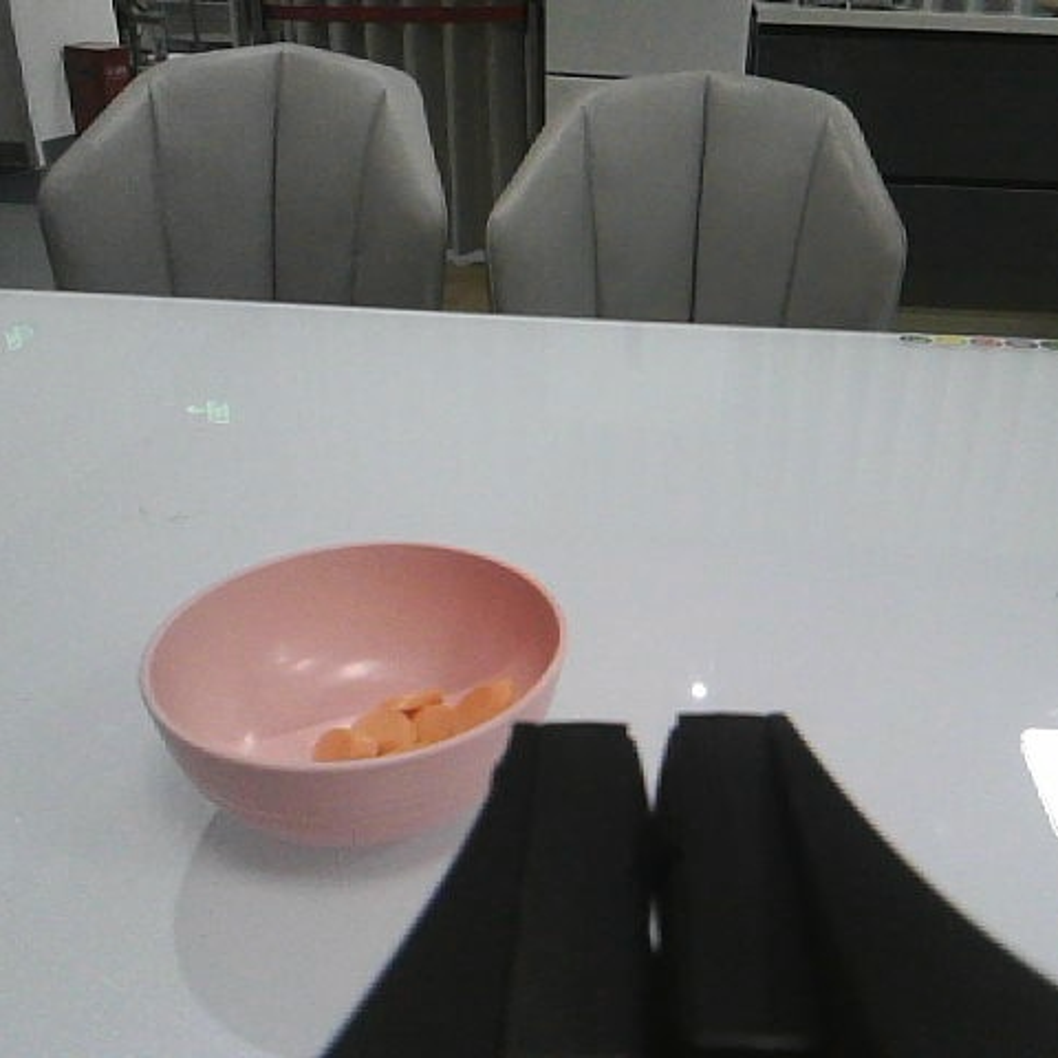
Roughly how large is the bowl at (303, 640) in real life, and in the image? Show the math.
Actual size ≈ 12.2 cm
Edges: (142, 694), (552, 694)
Size in the image = 552 − 142 = 410 px
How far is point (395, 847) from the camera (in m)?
0.354
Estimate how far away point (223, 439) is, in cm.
65.2
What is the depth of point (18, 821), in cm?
35.9
